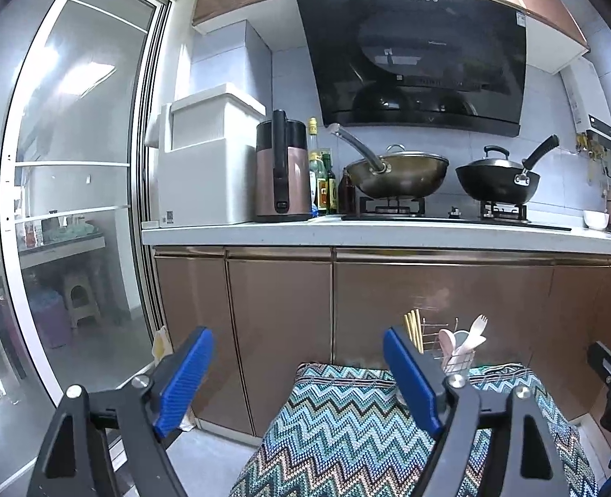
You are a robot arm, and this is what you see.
Question: distance from camera to the holder seen at <458, 359>?
Answer: About 37.8cm.

Question: Looking at this photo, what's the depth of the spot at <298, 377>?
Answer: About 54.9cm.

Question: What is the distance between the camera and the spot at <238, 358>?
Answer: About 65.7cm.

Question: If I'm looking through this camera, how far away is the spot at <335, 87>?
Answer: About 85.7cm.

Question: is the spot at <78, 278> behind the spot at <438, 326> depth-wise
Return a boolean.
Answer: True

